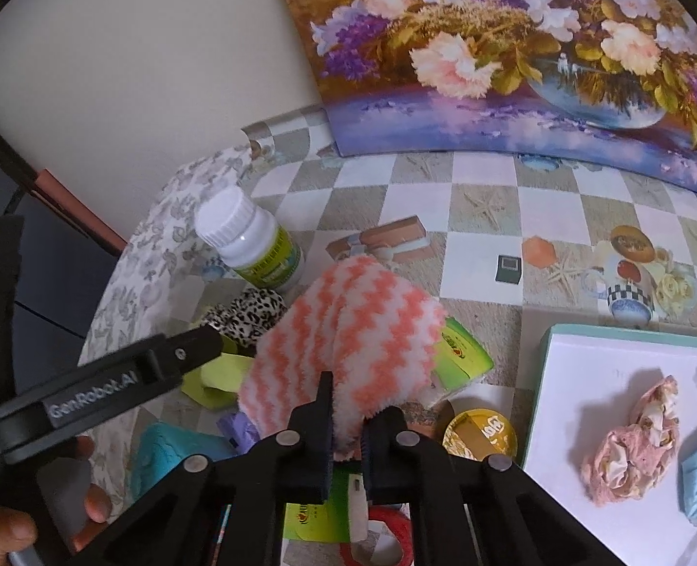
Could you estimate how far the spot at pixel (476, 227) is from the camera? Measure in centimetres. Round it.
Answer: Roughly 24cm from the viewpoint.
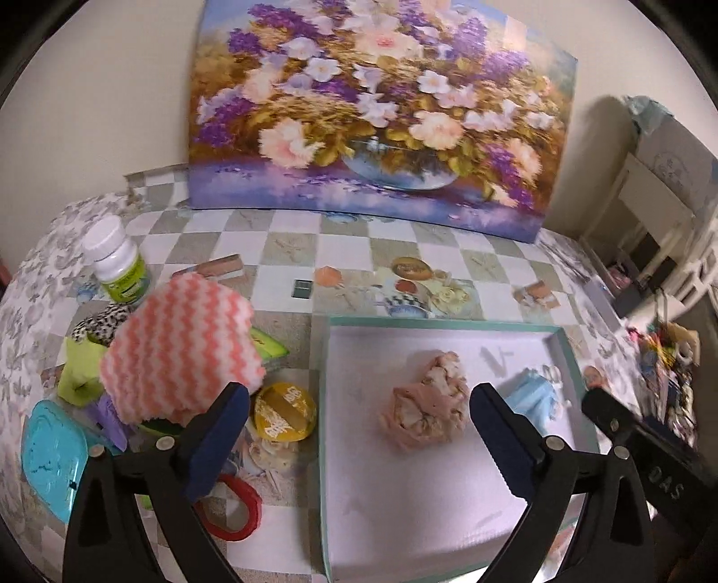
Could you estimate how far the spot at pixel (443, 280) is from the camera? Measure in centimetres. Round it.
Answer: Roughly 33cm from the viewpoint.
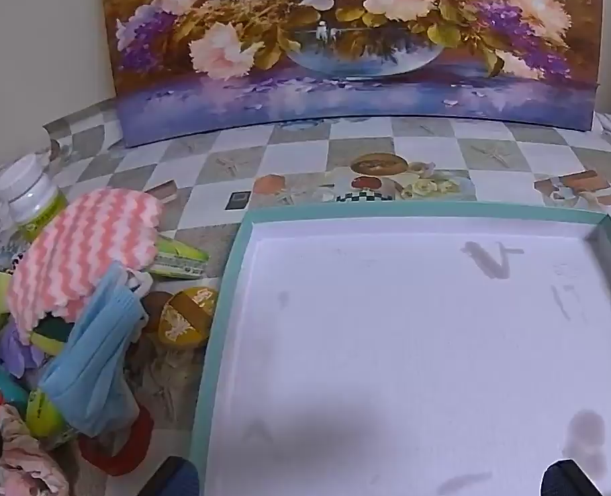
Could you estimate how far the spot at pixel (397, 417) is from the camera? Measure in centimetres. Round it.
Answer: Roughly 21cm from the viewpoint.
